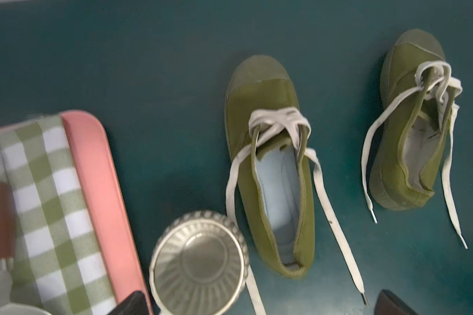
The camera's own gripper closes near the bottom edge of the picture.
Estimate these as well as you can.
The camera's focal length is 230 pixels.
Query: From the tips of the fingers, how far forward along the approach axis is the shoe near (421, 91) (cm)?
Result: 22.7 cm
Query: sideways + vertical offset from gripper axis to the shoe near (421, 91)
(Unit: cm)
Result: 19.2 cm to the right, 4.8 cm up
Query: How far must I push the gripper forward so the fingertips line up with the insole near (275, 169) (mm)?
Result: 211 mm
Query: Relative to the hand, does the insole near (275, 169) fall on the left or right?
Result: Right
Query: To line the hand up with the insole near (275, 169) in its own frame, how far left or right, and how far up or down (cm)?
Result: 2.0 cm to the right, 4.0 cm down
